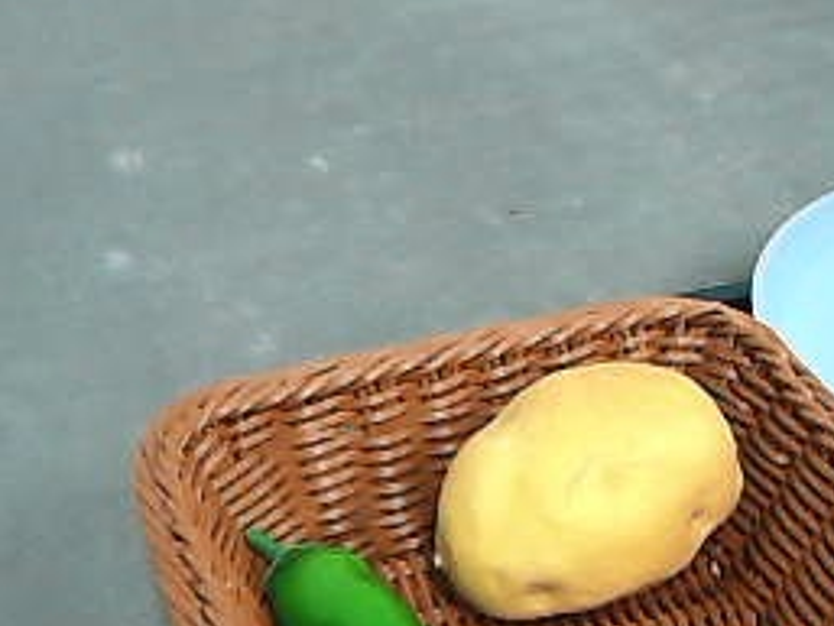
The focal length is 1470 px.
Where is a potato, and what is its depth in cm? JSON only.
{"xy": [595, 484], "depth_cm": 38.3}
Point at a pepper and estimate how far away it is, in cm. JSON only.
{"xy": [345, 621], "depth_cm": 38.4}
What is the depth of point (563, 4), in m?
0.730
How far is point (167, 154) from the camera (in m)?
0.627
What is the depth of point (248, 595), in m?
0.388
